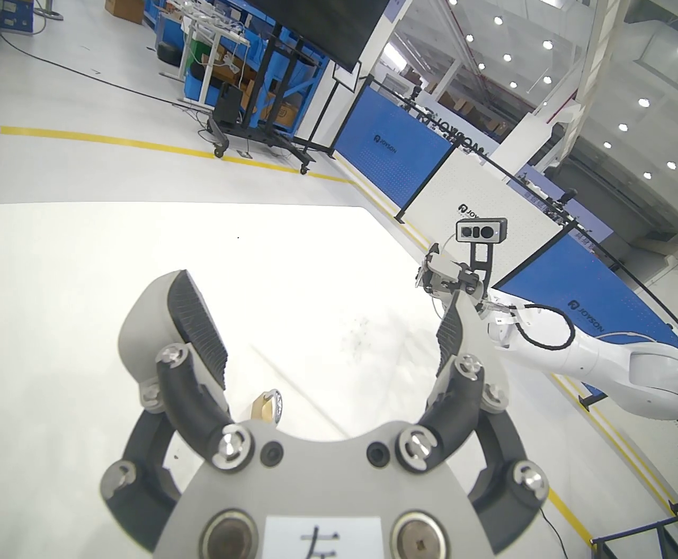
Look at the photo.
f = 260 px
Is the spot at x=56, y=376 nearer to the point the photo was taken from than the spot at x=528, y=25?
yes
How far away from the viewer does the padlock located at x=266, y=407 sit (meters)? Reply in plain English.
Somewhere near 0.25 m.
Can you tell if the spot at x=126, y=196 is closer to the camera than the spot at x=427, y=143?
yes
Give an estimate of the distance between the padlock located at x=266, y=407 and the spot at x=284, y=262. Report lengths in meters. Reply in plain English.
~0.28 m
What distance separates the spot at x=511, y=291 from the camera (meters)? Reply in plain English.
Close to 2.69 m.
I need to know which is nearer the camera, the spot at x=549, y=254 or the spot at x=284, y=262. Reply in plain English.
Should be the spot at x=284, y=262.
